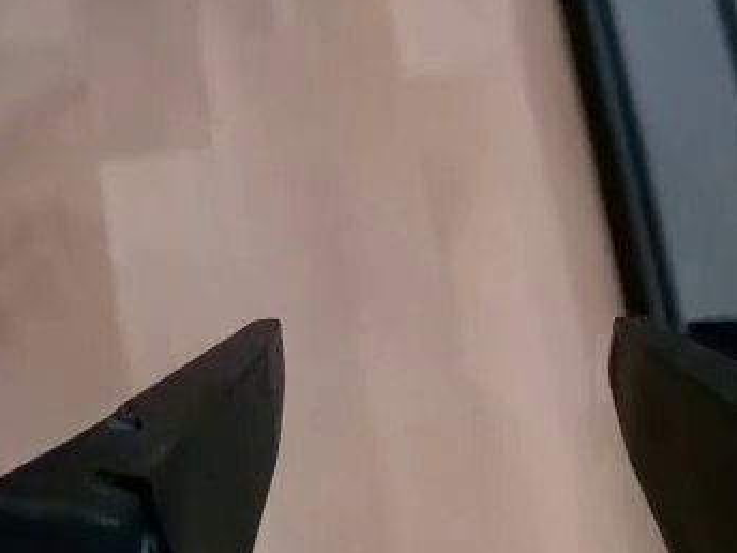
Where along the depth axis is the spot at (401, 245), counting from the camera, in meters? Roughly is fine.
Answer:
0.32 meters from the camera.
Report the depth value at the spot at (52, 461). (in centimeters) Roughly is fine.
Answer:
7 centimeters or so.
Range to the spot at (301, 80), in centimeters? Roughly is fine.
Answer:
Depth: 31 centimeters.
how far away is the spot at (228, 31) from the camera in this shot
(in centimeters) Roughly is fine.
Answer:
It's about 30 centimeters away.
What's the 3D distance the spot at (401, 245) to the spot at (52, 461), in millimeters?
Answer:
Straight line: 259 millimeters.
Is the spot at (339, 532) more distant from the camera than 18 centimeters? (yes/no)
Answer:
yes
